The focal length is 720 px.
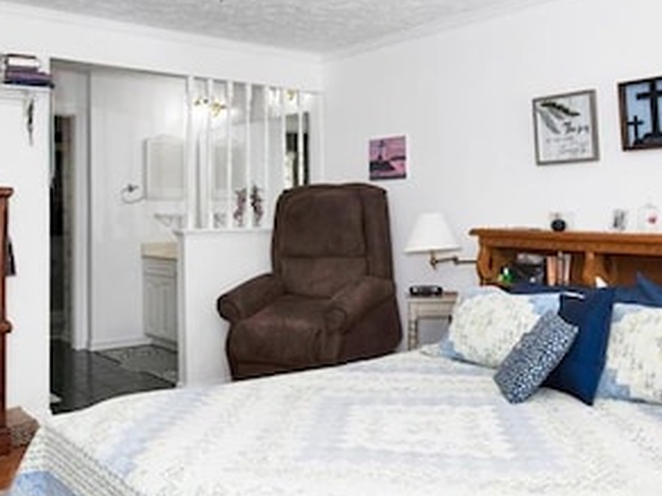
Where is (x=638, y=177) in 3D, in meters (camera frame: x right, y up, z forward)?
(1.53, 0.35, 3.53)

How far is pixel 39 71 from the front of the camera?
4.08m

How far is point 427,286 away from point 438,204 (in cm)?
53

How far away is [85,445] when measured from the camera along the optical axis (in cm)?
222

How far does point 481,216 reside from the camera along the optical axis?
4.32m

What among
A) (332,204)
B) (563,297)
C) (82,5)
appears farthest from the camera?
(332,204)

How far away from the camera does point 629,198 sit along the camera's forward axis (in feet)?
11.7

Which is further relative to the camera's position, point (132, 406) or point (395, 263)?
point (395, 263)

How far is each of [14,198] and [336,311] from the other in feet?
6.42

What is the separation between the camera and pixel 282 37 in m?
4.89

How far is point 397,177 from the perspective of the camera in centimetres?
488

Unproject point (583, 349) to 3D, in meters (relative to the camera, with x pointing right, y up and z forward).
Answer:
(0.91, -0.36, 2.57)

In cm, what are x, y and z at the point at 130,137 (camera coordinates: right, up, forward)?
(-185, 104, 665)

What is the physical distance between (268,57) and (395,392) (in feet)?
10.7

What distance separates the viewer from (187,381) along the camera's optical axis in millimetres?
4947

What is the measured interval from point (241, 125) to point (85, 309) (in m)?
2.35

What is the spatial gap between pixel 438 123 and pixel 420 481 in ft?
10.2

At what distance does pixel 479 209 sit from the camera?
14.2 feet

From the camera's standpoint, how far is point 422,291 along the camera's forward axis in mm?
4418

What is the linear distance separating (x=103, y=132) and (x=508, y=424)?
5248 millimetres

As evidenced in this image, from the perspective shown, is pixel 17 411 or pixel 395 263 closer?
pixel 17 411

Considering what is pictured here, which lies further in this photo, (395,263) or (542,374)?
(395,263)

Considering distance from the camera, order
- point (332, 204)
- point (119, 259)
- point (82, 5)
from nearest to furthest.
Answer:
point (82, 5) → point (332, 204) → point (119, 259)
